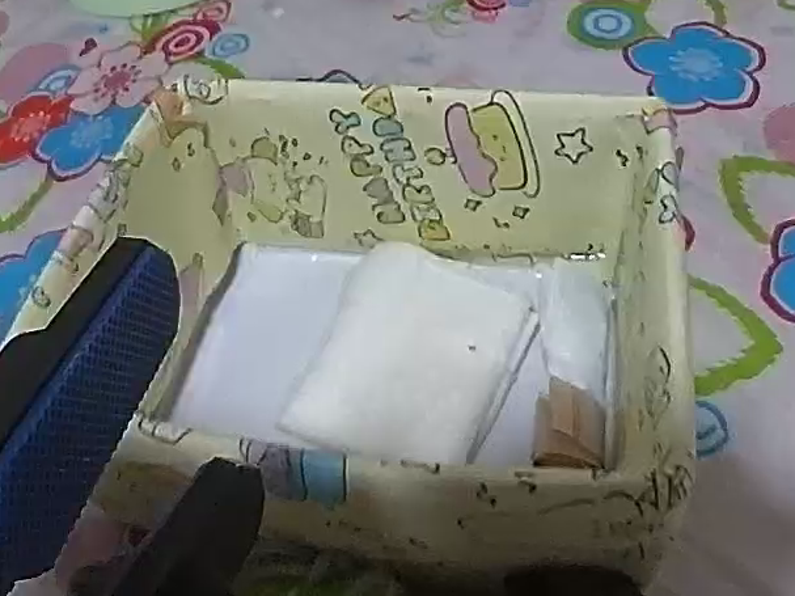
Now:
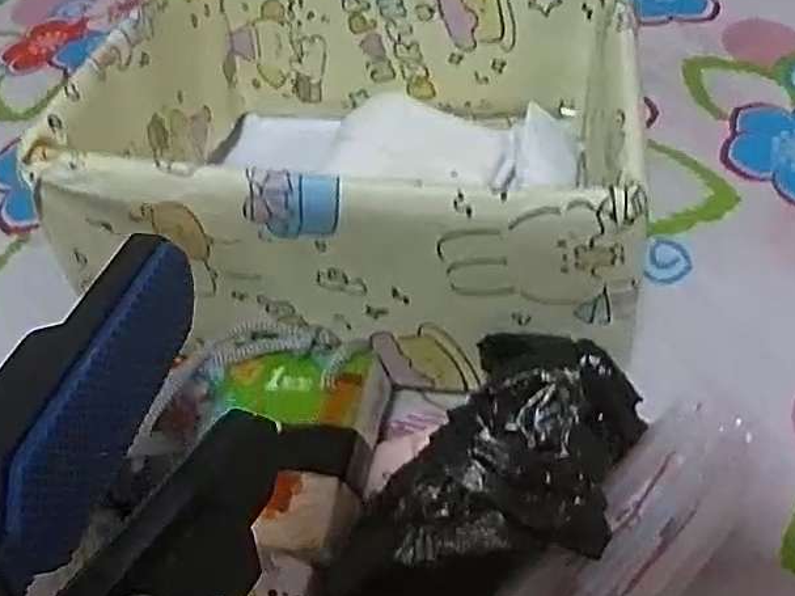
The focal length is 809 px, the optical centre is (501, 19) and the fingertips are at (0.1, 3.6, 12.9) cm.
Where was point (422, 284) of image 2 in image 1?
[442, 539]
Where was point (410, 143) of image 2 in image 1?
[423, 311]
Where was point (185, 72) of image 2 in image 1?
[170, 224]
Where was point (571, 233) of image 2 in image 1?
[607, 516]
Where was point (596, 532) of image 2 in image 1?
out of view
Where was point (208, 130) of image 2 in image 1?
[201, 278]
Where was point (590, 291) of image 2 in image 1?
[624, 545]
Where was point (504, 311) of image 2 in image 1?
[531, 556]
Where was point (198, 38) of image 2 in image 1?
[182, 182]
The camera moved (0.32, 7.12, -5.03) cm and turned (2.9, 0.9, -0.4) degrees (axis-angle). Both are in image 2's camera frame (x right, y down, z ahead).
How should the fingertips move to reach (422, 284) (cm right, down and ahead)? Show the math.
In image 1: (442, 539)
Lens distortion: too large to triangulate
Estimated depth ≈ 22.7 cm
Right of the camera ≈ -2.3 cm
Down from the camera ≈ 7.8 cm
From the fingertips = (right, down, depth) - fingertips = (-2.3, 7.8, 22.7) - (0.1, 3.6, 12.9) = (-2.4, 4.2, 9.8) cm
If I closed now, would that point be between the fingertips? no
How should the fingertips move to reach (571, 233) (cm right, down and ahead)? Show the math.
In image 1: (607, 516)
Lens distortion: too large to triangulate
Estimated depth ≈ 21.1 cm
Right of the camera = (x - centre x) · depth / focal length = (571 - 501) · 21.1 / 809 = 1.8 cm
Down from the camera = (y - centre y) · depth / focal length = (233 - 19) · 21.1 / 809 = 5.6 cm
From the fingertips = (right, down, depth) - fingertips = (1.8, 5.6, 21.1) - (0.1, 3.6, 12.9) = (1.7, 2.0, 8.2) cm
If I closed now, would that point be between the fingertips? no
